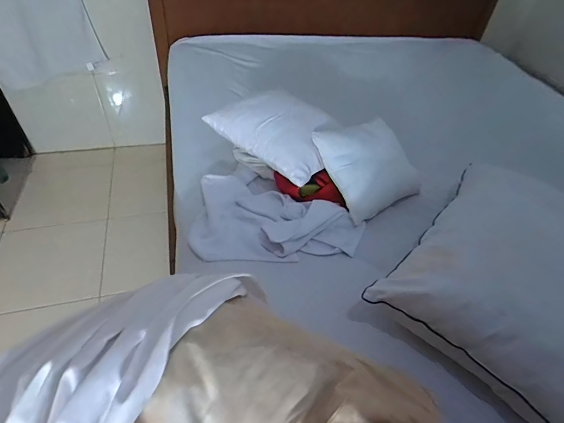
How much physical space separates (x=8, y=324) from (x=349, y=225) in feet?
3.772

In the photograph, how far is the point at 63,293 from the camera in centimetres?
129.5

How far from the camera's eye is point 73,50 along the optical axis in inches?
60.92

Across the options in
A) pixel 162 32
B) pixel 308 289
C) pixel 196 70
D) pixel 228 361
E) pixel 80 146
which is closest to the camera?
pixel 228 361

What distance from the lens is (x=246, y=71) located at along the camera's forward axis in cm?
129.2

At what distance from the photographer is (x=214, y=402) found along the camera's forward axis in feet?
1.303

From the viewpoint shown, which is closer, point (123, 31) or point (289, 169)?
point (289, 169)

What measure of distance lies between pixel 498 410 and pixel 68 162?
208.1cm

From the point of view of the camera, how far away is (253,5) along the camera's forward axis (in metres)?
1.657

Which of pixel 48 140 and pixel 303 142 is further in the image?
pixel 48 140

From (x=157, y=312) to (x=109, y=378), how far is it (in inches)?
3.63

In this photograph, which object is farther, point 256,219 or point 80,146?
point 80,146

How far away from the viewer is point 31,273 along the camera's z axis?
1314mm

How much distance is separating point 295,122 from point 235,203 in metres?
0.246

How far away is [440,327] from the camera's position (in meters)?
0.549

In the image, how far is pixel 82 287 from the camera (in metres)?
1.312

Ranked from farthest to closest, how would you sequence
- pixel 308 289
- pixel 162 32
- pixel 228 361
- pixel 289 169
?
pixel 162 32 > pixel 289 169 > pixel 308 289 > pixel 228 361

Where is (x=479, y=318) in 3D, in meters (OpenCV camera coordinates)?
(0.306, 0.165, 0.539)

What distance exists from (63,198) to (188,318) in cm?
178.1

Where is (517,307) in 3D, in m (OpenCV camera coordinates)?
(0.362, 0.147, 0.537)

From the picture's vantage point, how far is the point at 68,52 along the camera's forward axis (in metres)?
1.548

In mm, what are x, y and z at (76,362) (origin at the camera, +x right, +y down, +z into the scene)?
(-238, 175, 404)

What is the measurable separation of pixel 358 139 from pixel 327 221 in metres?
0.219
